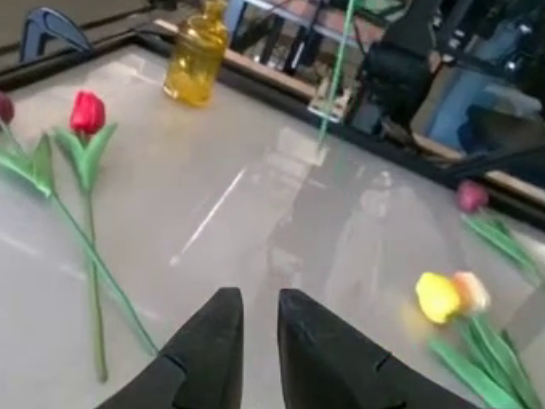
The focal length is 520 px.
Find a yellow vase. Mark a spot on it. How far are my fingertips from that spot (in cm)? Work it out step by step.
Where the fingertips would meet: pixel (266, 316), depth ≈ 11.0 cm
Yellow vase: pixel (194, 53), depth ≈ 64.0 cm
Forward = object depth - fingertip depth = 64.0 - 11.0 = 53.0 cm
Right of the fingertips ≈ -3.9 cm
Down from the fingertips ≈ -23.1 cm
Distance = sqrt(forward^2 + right^2 + down^2) = sqrt(53.0^2 + (-3.9)^2 + (-23.1)^2) = 57.9 cm
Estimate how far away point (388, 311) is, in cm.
45.2
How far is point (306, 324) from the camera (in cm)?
8.5
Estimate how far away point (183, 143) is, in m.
0.58
